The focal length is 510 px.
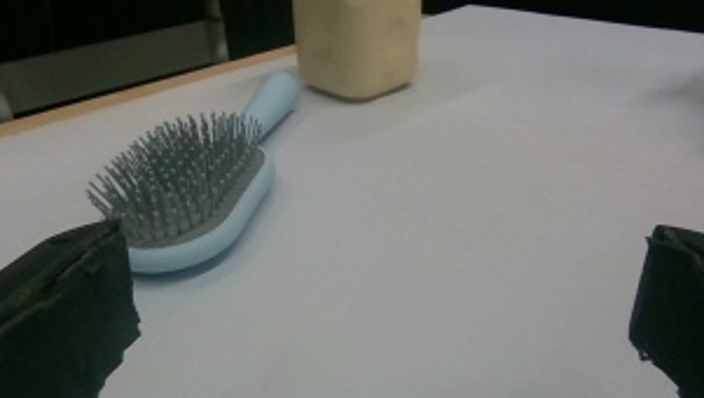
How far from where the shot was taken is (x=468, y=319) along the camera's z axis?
20.4cm

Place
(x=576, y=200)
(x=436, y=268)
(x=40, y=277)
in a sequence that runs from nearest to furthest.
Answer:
(x=40, y=277)
(x=436, y=268)
(x=576, y=200)

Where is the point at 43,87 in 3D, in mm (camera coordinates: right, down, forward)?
(-985, -354, 1595)

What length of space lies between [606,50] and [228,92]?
1.242ft

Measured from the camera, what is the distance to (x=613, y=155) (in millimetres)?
327

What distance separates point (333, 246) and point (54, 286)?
18.3 cm

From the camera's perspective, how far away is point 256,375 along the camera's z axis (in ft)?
0.595

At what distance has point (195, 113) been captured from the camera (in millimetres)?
412

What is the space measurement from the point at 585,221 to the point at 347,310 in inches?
5.42

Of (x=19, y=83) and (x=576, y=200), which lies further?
(x=19, y=83)

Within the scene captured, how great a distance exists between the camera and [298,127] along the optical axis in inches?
14.94

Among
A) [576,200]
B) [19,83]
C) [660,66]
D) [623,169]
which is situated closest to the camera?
[576,200]

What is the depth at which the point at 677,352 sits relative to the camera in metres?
0.082

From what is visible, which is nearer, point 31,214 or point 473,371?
point 473,371

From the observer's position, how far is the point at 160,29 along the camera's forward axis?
1.970 metres

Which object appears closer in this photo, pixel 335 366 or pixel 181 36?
pixel 335 366

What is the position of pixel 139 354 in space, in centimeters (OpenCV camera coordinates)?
(-8.2, 6.0, 19.0)

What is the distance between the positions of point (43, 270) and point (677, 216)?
287 millimetres

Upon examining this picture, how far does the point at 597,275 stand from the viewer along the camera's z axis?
22.6 cm

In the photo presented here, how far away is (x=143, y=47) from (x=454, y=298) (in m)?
1.825

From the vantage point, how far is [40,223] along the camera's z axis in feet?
0.892

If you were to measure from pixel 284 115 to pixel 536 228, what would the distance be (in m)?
0.201

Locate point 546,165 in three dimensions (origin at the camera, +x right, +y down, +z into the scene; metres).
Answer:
(0.119, -0.021, 0.317)
